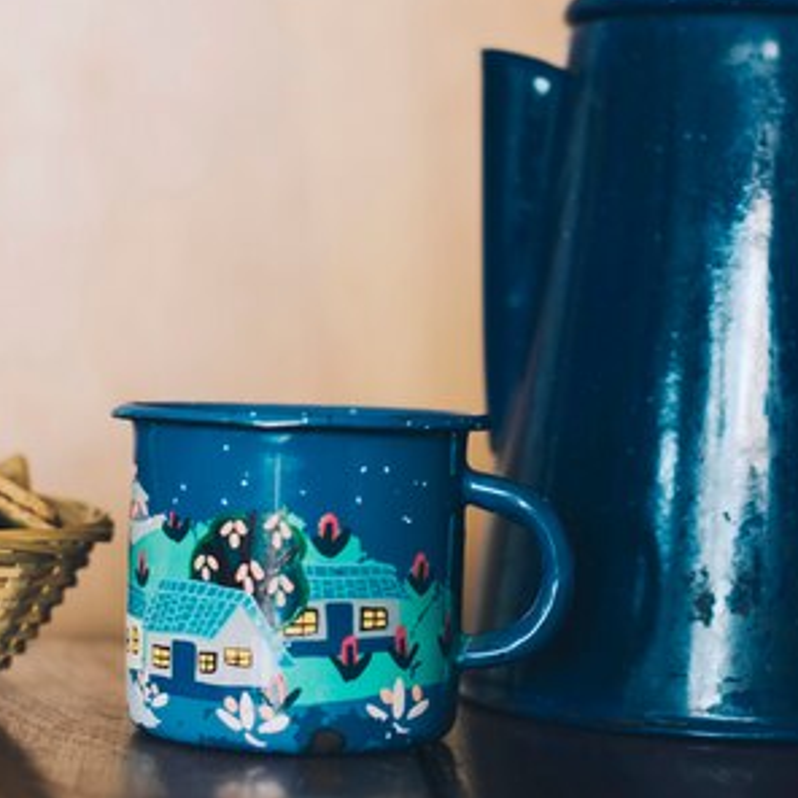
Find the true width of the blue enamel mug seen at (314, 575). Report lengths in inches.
about 3.2 inches
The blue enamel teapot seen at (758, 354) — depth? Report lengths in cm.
about 73.0 centimetres
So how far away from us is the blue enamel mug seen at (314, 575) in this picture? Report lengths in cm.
about 67.2 centimetres
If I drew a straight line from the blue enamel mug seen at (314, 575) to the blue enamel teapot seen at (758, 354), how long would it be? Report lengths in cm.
about 13.6 centimetres
